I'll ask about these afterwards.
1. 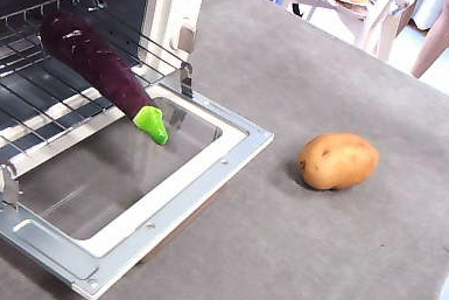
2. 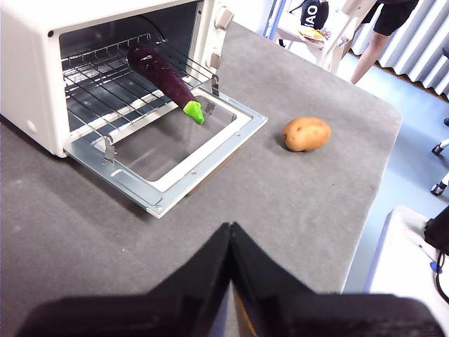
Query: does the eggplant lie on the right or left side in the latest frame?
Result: left
